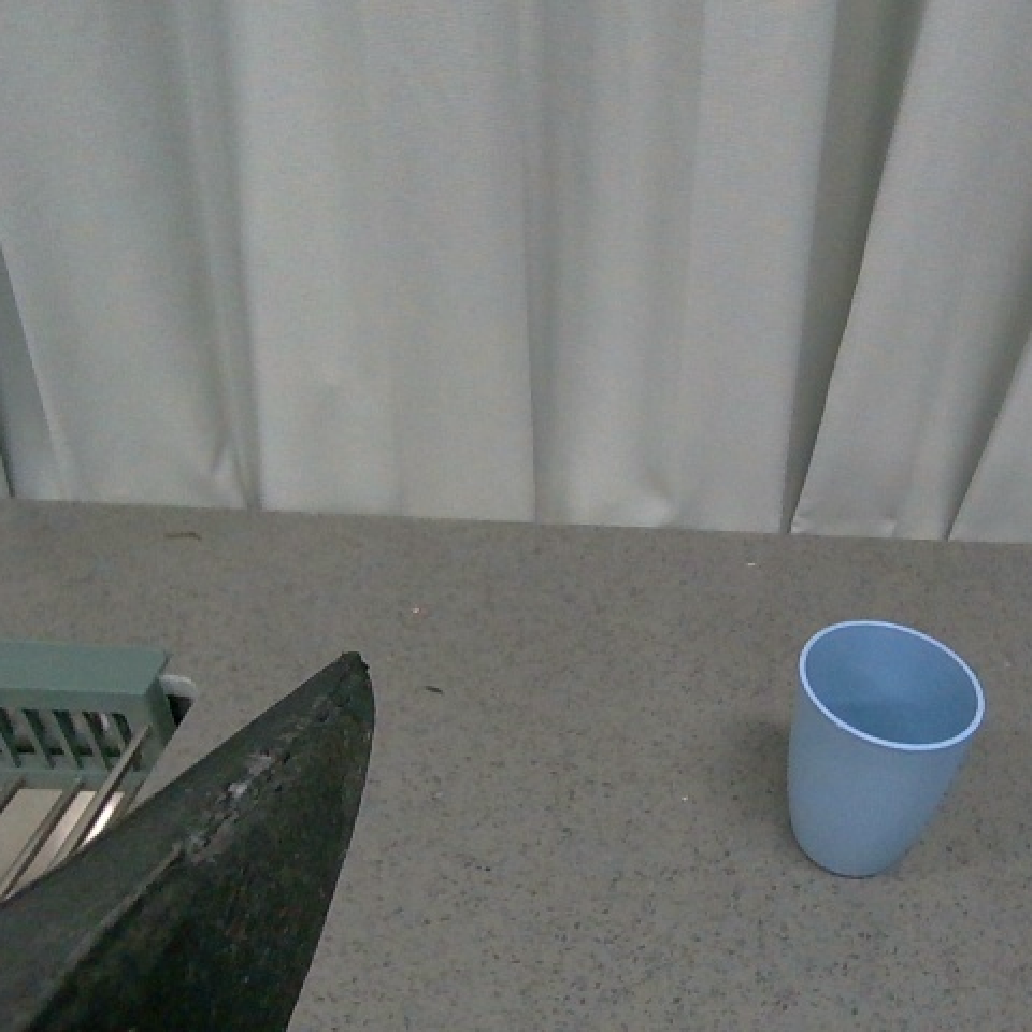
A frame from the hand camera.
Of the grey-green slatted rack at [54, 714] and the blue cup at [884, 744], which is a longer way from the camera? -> The grey-green slatted rack.
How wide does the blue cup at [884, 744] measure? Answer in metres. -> Approximately 0.074 m.
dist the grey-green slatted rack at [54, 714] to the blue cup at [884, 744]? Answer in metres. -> Approximately 0.454 m.
